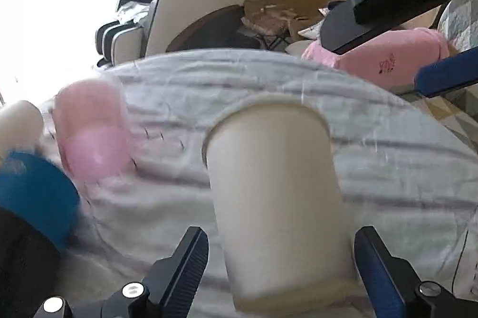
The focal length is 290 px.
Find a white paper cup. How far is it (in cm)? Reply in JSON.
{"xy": [279, 204], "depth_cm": 11.0}
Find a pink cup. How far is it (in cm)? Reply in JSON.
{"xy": [94, 138], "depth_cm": 16.9}
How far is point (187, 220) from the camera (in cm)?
16.9
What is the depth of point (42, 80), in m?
1.891
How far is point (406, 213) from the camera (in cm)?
17.3
